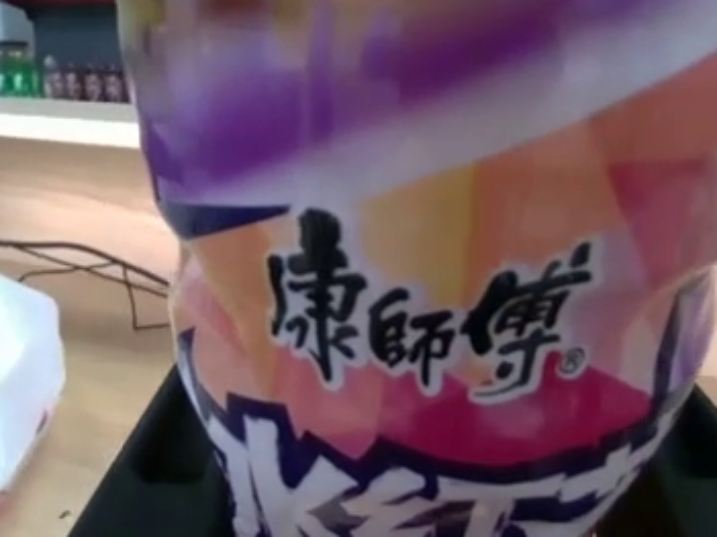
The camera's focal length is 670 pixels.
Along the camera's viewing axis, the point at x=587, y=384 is 6.3 centimeters out.
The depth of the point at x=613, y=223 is 5.5 centimeters.
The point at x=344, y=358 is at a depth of 6.1 centimeters.
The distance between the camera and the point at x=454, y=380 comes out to 6.1 centimeters.
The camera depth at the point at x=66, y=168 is 66.5 centimeters.
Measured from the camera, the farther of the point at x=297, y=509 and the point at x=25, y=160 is the point at x=25, y=160.
